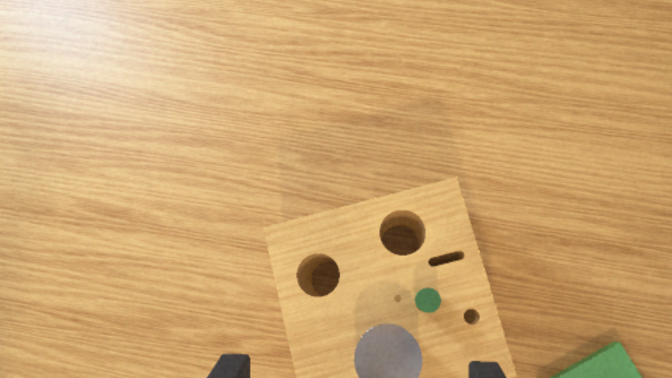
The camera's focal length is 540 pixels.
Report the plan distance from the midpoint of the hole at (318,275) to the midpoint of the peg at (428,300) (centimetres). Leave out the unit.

7.2

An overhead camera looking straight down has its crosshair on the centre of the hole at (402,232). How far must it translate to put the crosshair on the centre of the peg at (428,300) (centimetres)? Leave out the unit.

4.6

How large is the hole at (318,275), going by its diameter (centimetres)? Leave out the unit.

2.9

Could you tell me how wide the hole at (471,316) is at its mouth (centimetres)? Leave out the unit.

1.0

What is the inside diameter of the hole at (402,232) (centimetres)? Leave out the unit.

3.0

